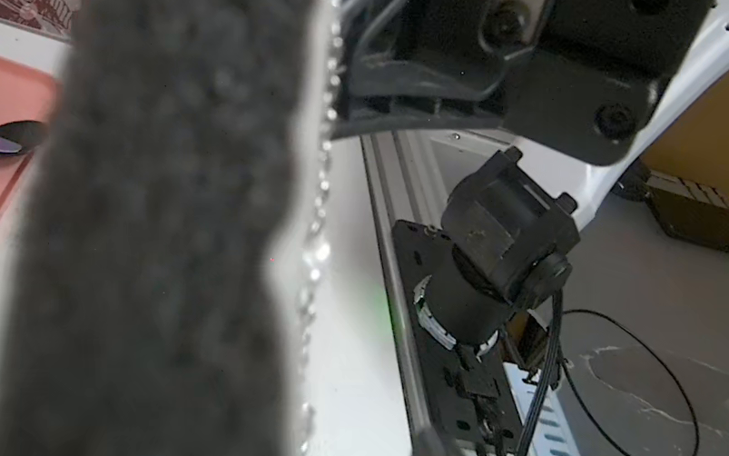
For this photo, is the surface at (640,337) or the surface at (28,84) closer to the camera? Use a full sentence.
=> Comparing the surface at (640,337) and the surface at (28,84), the smaller distance from the camera belongs to the surface at (28,84).
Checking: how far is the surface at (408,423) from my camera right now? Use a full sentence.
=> From the viewpoint of this photo, the surface at (408,423) is 476 millimeters away.
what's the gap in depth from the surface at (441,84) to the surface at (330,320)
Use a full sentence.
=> The camera's distance to the surface at (330,320) is greater than its distance to the surface at (441,84) by 379 millimeters.
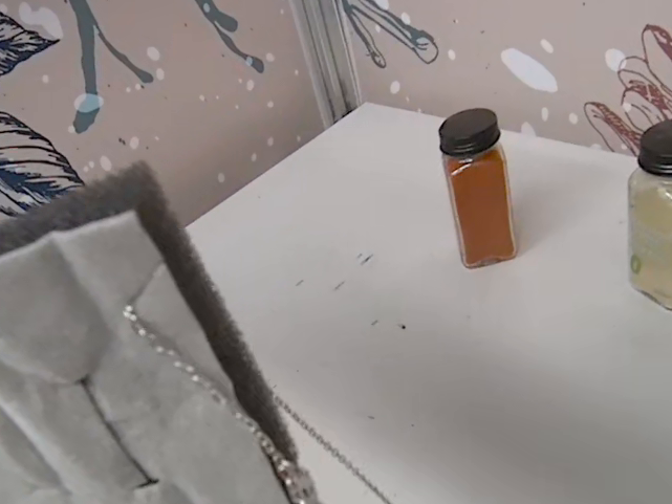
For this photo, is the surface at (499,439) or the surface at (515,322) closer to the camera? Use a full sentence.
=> Comparing the surface at (499,439) and the surface at (515,322), the smaller distance from the camera belongs to the surface at (499,439).
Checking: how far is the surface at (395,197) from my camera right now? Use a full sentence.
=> From the viewpoint of this photo, the surface at (395,197) is 697 millimeters away.
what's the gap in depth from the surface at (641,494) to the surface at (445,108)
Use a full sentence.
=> The camera's distance to the surface at (445,108) is greater than its distance to the surface at (641,494) by 444 millimeters.
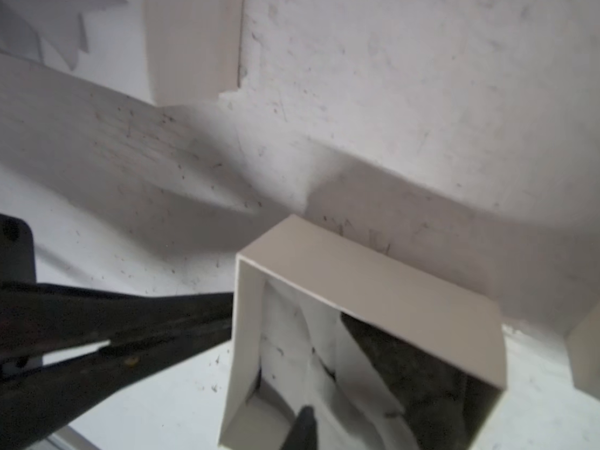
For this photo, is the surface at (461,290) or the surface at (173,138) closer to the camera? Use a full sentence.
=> Comparing the surface at (461,290) and the surface at (173,138), the smaller distance from the camera belongs to the surface at (461,290).
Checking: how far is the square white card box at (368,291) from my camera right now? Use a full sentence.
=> From the viewpoint of this photo, the square white card box at (368,291) is 93 millimeters away.
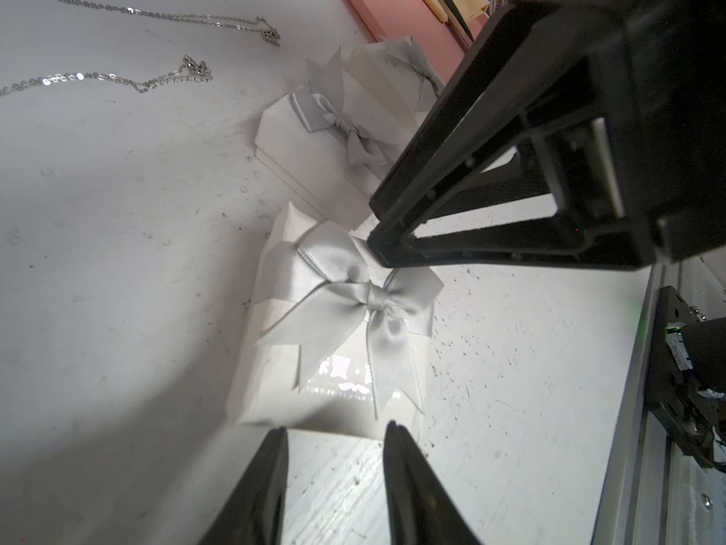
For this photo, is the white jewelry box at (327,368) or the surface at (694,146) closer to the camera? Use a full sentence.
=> Comparing the white jewelry box at (327,368) and the surface at (694,146), the smaller distance from the camera belongs to the surface at (694,146).
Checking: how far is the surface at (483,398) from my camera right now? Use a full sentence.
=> From the viewpoint of this photo, the surface at (483,398) is 202 millimeters away.
